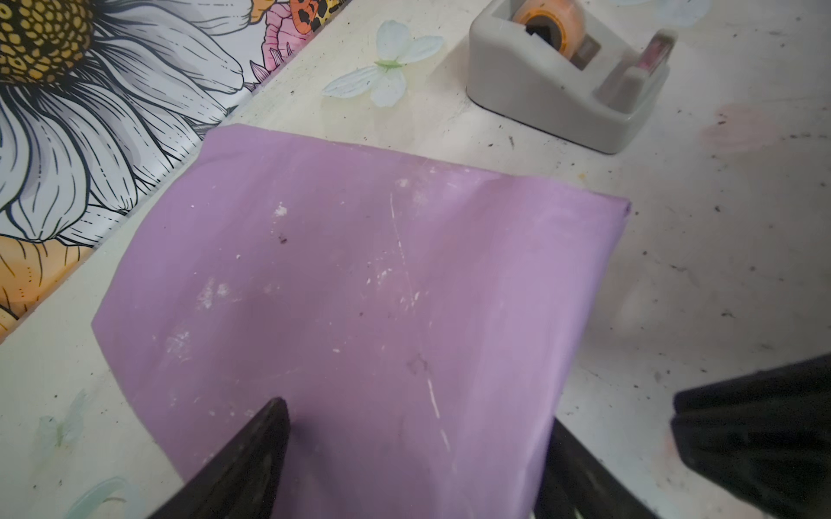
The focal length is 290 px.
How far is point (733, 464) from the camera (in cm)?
8.1
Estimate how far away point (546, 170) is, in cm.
19.1
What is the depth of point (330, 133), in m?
0.259
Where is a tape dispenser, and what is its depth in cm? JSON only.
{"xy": [558, 74], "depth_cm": 17.2}
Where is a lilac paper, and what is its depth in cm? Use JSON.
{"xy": [368, 283], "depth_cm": 10.8}
